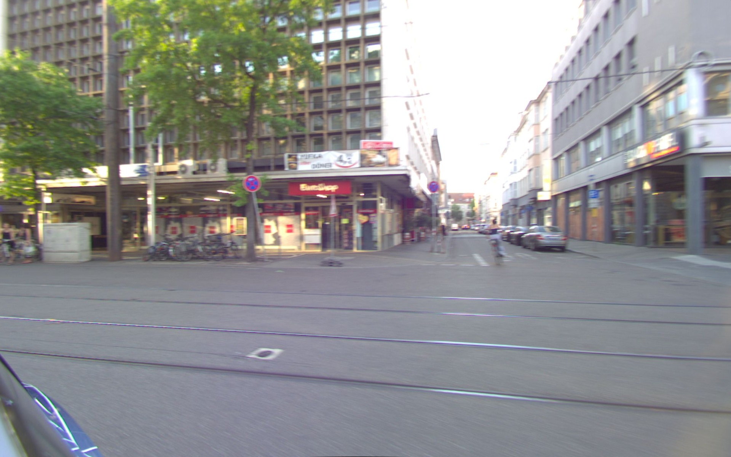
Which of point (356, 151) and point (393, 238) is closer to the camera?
point (356, 151)

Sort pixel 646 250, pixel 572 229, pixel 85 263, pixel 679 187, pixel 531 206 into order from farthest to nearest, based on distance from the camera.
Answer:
pixel 531 206 → pixel 572 229 → pixel 679 187 → pixel 646 250 → pixel 85 263

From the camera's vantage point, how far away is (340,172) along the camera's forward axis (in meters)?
16.7

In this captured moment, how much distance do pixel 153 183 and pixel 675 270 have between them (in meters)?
20.0

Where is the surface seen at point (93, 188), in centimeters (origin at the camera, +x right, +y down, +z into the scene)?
(-1351, -189, 1923)

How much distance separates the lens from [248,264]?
14.5 metres

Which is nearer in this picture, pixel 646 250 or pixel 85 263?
pixel 85 263

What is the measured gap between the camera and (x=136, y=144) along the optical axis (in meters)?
21.0

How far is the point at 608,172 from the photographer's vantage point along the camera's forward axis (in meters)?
22.7

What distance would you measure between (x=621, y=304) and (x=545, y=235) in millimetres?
14877

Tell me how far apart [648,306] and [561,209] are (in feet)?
100

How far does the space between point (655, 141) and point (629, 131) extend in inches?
305

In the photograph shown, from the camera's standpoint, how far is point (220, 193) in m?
21.0

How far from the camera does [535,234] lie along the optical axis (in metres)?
21.4

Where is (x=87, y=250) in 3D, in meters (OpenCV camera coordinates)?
(-11.65, 0.98, 16.24)

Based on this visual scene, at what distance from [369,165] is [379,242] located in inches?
151

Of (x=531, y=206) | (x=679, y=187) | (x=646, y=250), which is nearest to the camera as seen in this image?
(x=646, y=250)

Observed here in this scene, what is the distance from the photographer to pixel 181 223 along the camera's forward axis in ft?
68.6

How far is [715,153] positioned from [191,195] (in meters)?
25.8

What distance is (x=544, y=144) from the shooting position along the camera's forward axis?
40.1 m

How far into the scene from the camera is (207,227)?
20541 mm

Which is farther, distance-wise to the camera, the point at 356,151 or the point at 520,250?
the point at 520,250

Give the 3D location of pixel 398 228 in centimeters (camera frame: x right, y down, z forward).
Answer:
(247, 7, 2402)
